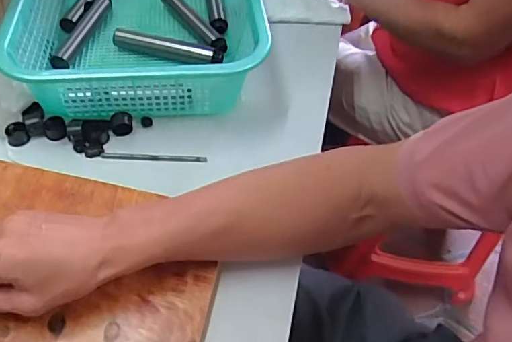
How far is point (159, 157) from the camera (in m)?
0.543
